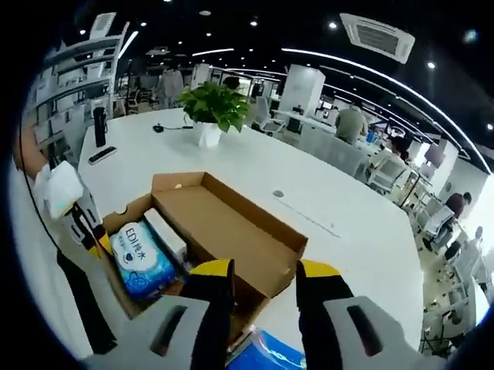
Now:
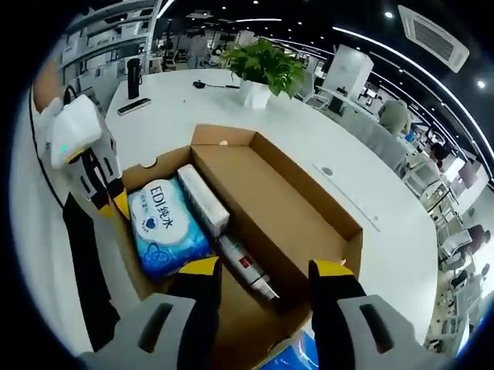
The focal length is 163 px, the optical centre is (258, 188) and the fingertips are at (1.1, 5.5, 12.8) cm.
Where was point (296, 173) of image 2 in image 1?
[240, 202]
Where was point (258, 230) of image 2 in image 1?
[208, 254]
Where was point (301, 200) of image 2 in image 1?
[248, 224]
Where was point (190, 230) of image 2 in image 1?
[159, 259]
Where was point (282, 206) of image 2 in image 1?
[228, 232]
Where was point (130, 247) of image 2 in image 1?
[116, 277]
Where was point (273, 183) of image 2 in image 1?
[221, 214]
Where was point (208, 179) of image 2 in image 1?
[167, 218]
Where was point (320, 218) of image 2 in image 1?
[269, 237]
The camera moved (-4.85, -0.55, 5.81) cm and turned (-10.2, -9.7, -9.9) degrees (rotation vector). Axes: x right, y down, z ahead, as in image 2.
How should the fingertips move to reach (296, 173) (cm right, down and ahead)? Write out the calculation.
In image 1: (240, 202)
Lens distortion: small
Corrected for the turn = (240, 202) rotated by (10.2, 9.7, 9.9) degrees = (268, 172)
Disparity in x = 268 - 296 = -28 px
Pixels from centre = 268 - 258 = 10 px
Depth = (focal length × move right - pixels from centre × move ahead) / disparity = (163 × (-4.85) - 10 × 5.81) / (-28) = (-790.55 - 58.1) / (-28) = -848.65 / (-28) = 30.3 cm
Right of the camera ≈ 7.3 cm
Down from the camera ≈ -2.8 cm
Offset = (right, down, depth) - fingertips = (7.3, -2.8, 30.3) - (1.1, 5.5, 12.8) = (6.2, -8.3, 17.5) cm
Between the fingers? no
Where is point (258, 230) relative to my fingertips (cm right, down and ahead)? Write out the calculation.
In image 1: (208, 254)
Lens distortion: too large to triangulate
Estimated depth ≈ 18.6 cm
Right of the camera = (x - centre x) × depth / focal length = (258 - 258) × 18.6 / 163 = 0.0 cm
Down from the camera = (y - centre y) × depth / focal length = (230 - 188) × 18.6 / 163 = 4.8 cm
Offset = (right, down, depth) - fingertips = (0.0, 4.8, 18.6) - (1.1, 5.5, 12.8) = (-1.1, -0.7, 5.8) cm
Between the fingers? no
